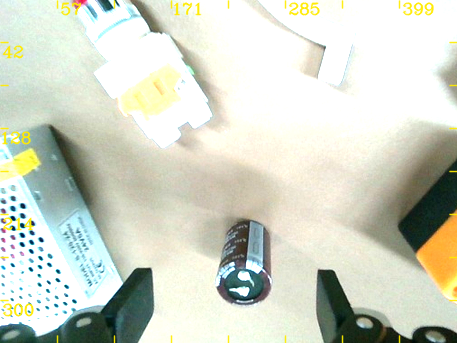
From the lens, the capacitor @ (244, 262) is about 18.1 centimetres away.
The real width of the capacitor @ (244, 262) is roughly 2.7 centimetres.
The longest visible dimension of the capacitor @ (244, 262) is 5.0 centimetres.
